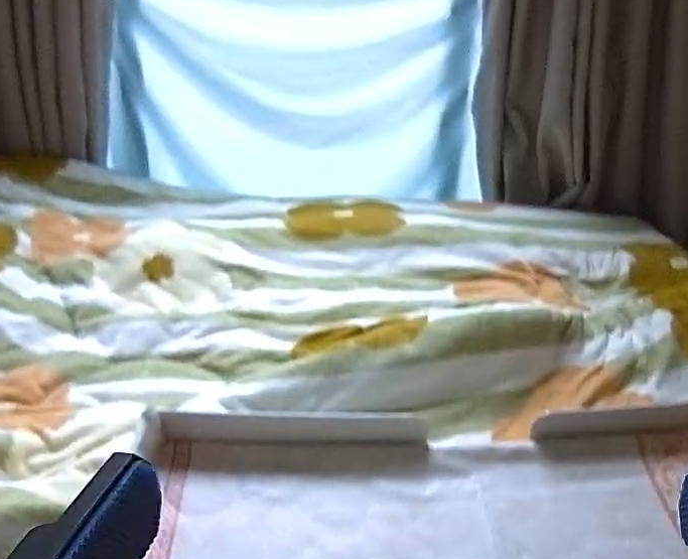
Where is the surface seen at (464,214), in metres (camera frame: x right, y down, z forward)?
(0.279, -0.153, 1.422)

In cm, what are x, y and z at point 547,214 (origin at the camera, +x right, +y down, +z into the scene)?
(49.7, -16.3, 146.6)

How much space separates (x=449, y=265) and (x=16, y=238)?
911 mm

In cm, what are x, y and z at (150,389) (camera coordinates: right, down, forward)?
(-29.4, 16.2, 89.7)

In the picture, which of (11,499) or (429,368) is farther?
(429,368)

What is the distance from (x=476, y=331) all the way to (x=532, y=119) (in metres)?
0.789

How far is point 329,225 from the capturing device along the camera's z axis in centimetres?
133.8

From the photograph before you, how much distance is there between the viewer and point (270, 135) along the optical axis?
1.597 meters

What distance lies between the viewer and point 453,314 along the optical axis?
0.940m

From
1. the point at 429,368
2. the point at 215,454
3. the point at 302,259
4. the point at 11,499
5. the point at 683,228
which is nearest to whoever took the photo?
the point at 215,454

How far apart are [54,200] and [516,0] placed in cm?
122.0

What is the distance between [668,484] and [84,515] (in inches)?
21.90

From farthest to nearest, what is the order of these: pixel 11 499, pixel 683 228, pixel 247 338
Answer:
pixel 683 228 > pixel 247 338 > pixel 11 499

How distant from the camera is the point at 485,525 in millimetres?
478

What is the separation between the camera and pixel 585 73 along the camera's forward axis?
4.426 feet

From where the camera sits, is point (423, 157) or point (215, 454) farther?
point (423, 157)

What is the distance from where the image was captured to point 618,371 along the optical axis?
0.925 m

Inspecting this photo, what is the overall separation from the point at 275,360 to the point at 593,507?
58.1cm

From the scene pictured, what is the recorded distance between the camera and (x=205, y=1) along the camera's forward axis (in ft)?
4.822

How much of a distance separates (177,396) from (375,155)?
0.964m

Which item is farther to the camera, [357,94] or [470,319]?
[357,94]

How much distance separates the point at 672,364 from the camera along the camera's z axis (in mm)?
918

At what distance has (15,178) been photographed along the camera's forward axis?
1.388 metres
